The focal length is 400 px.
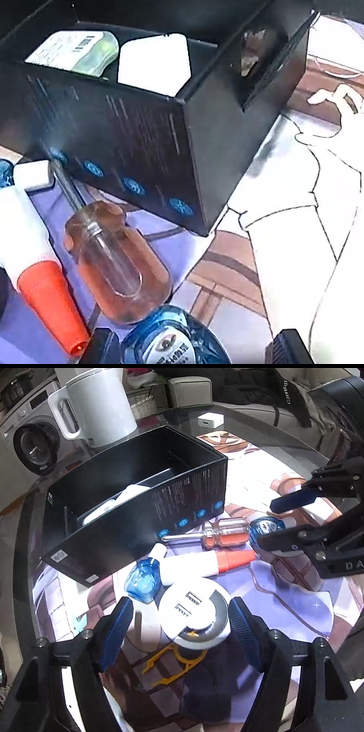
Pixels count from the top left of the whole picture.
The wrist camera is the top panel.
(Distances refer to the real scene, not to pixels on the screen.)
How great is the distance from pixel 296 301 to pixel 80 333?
8.0 cm

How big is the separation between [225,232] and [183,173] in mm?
43

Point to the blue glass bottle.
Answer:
(180, 363)

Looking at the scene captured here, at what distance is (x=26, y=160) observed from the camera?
0.20m

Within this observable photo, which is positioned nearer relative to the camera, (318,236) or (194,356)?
(194,356)

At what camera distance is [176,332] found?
118 mm

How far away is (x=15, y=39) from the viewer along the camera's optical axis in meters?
0.23

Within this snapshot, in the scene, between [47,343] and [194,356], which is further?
[47,343]

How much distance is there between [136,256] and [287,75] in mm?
109

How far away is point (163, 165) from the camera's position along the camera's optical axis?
128mm

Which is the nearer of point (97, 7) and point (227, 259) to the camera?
point (227, 259)

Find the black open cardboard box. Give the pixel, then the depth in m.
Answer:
(125, 105), 0.112 m

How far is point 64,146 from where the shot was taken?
0.16 metres

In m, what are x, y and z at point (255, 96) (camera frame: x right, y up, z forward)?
(0.027, 0.032, 0.143)

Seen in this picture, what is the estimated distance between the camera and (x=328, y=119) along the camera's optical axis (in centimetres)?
18.7

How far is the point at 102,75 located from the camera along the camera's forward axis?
22.3 cm

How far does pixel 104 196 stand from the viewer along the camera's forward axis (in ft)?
0.57

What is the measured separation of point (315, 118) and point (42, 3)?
191 mm

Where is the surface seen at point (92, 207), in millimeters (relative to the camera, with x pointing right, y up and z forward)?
(-34, -9, 148)
